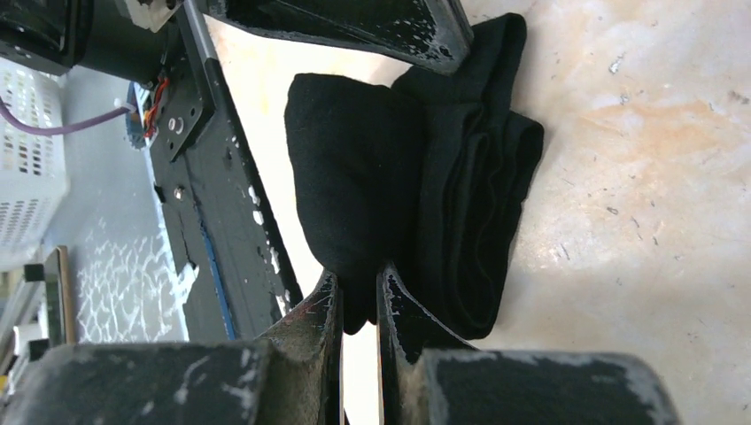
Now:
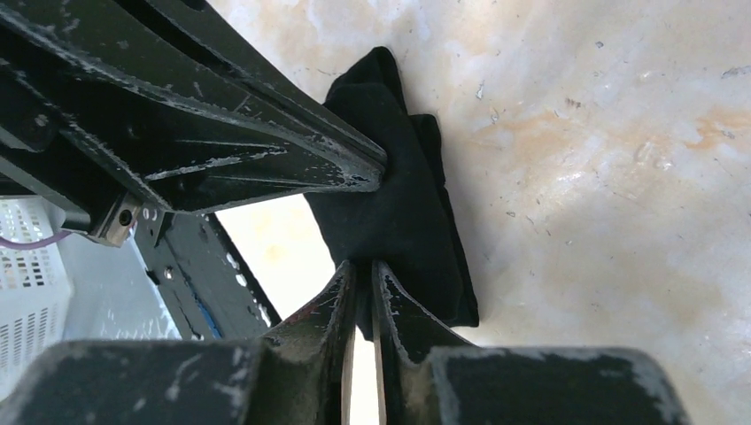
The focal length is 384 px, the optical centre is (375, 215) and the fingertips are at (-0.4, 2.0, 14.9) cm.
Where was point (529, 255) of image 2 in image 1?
[621, 261]
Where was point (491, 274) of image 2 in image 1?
[566, 272]
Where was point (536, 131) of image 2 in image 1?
[676, 122]
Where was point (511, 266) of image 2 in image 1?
[594, 269]
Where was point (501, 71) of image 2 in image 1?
[652, 45]
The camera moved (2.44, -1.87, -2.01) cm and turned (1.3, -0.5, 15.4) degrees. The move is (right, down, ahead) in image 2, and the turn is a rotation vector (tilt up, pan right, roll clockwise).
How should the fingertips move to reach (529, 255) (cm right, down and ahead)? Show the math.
Match in image 1: (621, 261)
Lens distortion: small
Corrected for the turn = (621, 261) rotated by (-1.3, 0.5, -15.4) degrees = (631, 202)
Parallax in x = 631 - 529 = 102 px
Pixels from centre = 631 - 375 = 256 px
Depth = (focal length · move right - pixels from centre · move ahead) / parallax = (384 · 2.44 - 256 · (-2.01)) / 102 = (936.96 - (-514.56)) / 102 = 1451.52 / 102 = 14.2 cm
Right of the camera = (x - centre x) · depth / focal length = (529 - 375) · 14.2 / 384 = 5.7 cm
Down from the camera = (y - centre y) · depth / focal length = (255 - 215) · 14.2 / 384 = 1.5 cm
Offset = (right, down, depth) - fingertips = (5.7, 1.5, 14.2) - (-0.4, 2.0, 14.9) = (6.1, -0.5, -0.7) cm
Is that point where the fingertips would close? no
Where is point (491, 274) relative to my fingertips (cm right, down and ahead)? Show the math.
Match in image 1: (566, 272)
Lens distortion: small
Corrected for the turn = (566, 272) rotated by (-1.3, 0.5, -15.4) degrees = (580, 227)
Parallax in x = 580 - 491 = 89 px
Pixels from centre = 580 - 375 = 205 px
Depth = (focal length · move right - pixels from centre · move ahead) / parallax = (384 · 2.44 - 205 · (-2.01)) / 89 = (936.96 - (-412.05)) / 89 = 1349.01 / 89 = 15.2 cm
Right of the camera = (x - centre x) · depth / focal length = (491 - 375) · 15.2 / 384 = 4.6 cm
Down from the camera = (y - centre y) · depth / focal length = (274 - 215) · 15.2 / 384 = 2.3 cm
Offset = (right, down, depth) - fingertips = (4.6, 2.3, 15.2) - (-0.4, 2.0, 14.9) = (5.0, 0.3, 0.3) cm
Is that point where the fingertips would close? maybe
